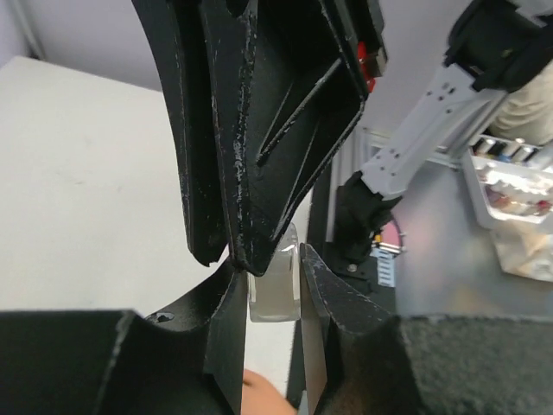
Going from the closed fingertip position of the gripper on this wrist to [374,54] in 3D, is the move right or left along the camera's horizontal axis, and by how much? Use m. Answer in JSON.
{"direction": "right", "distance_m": 0.038}

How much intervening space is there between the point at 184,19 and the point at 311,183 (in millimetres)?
70

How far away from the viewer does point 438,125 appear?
41.6cm

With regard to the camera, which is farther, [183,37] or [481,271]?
[481,271]

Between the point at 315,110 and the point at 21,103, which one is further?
the point at 21,103

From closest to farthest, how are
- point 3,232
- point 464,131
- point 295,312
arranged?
point 295,312 < point 3,232 < point 464,131

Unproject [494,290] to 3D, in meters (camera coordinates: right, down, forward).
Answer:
(0.407, 0.145, 0.631)

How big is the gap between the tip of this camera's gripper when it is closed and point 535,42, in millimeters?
355

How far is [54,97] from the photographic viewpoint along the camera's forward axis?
695 mm

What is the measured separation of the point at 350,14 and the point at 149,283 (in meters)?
0.490

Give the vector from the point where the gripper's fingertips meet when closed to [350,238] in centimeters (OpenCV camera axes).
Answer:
(12.9, 2.8, 45.0)

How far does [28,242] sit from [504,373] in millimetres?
635

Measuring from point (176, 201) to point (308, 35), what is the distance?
535mm

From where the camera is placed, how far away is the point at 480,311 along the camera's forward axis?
0.599 meters

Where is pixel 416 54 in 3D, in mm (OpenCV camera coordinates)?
(276, -314, 669)

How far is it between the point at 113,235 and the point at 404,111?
65.7 cm

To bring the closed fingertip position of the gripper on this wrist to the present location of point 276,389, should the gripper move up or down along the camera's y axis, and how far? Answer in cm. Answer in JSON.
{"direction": "down", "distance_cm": 21.6}

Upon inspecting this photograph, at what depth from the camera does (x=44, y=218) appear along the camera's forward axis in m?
0.544

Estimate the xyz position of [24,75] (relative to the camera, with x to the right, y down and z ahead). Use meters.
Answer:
(-0.540, -0.291, 0.713)

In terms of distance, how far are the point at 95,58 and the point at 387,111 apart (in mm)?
692

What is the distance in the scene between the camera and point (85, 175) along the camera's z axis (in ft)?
1.980

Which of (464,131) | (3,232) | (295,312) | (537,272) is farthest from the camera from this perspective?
(464,131)

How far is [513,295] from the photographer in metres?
0.633

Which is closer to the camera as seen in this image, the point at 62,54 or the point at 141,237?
the point at 141,237

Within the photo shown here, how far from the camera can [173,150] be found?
2.220 ft

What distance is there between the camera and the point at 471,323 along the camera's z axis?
34 millimetres

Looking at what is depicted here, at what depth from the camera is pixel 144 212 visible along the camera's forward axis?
585 millimetres
